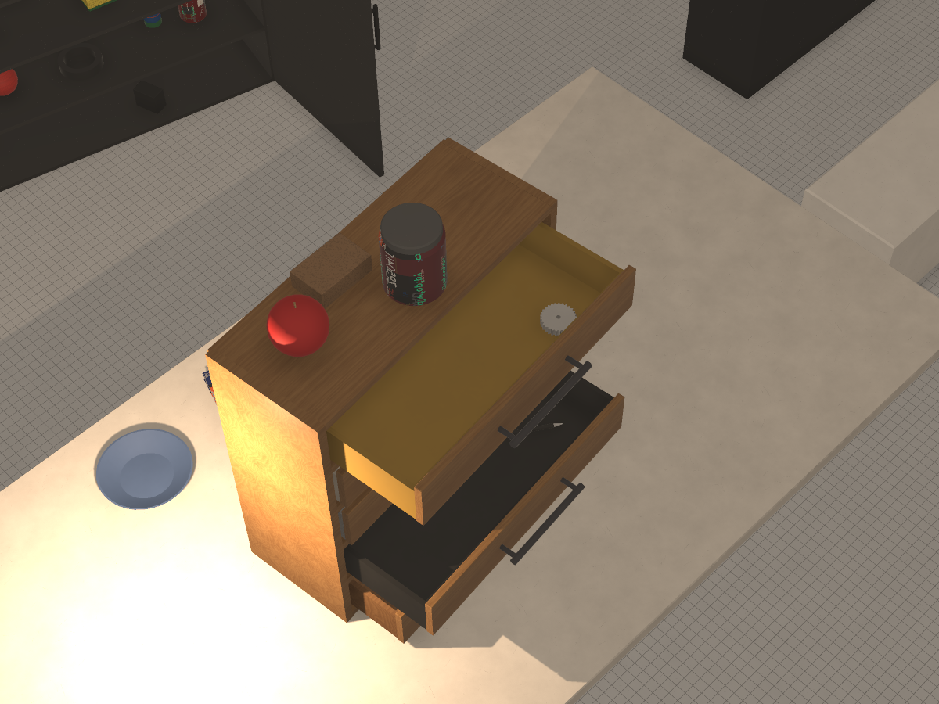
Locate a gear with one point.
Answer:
(556, 318)

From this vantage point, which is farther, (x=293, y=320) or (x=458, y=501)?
(x=458, y=501)

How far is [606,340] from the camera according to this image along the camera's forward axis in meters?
2.802

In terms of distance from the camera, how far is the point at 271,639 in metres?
2.466

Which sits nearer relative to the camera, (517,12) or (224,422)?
(224,422)

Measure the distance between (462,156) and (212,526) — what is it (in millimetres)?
728

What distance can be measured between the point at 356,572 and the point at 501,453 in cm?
30.9

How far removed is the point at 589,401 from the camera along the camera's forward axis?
2.545 meters

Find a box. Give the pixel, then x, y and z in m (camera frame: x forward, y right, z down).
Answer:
[331,270], at (2.186, -0.186, -0.110)

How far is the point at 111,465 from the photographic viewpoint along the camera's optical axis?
2644 millimetres

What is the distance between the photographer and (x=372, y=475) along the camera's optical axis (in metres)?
2.103

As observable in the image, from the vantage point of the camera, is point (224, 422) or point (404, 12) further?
point (404, 12)

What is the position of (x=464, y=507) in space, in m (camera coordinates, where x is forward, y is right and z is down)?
(2.465, -0.008, 0.236)

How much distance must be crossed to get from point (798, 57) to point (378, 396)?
2.272 m

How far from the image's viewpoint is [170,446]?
266.3cm

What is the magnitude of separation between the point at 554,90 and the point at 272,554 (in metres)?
1.917

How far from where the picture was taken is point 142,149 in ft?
13.004

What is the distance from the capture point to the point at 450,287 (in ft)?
7.245

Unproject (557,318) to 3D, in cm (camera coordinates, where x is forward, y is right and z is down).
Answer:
(228.3, 12.4, -4.7)
